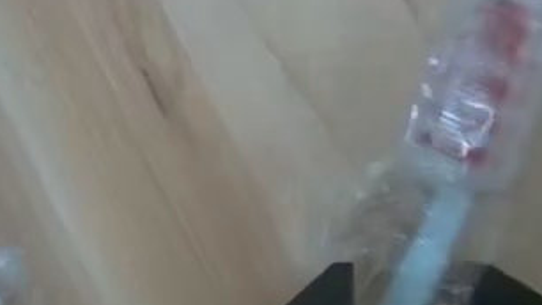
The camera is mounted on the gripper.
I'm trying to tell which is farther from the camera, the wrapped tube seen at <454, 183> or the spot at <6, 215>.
The spot at <6, 215>
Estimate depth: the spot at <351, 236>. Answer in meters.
0.110 m
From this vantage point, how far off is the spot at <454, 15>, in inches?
4.1 in
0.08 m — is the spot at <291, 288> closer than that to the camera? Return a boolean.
False
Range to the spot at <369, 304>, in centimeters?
10.7 cm
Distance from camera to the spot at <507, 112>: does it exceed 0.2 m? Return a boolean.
False
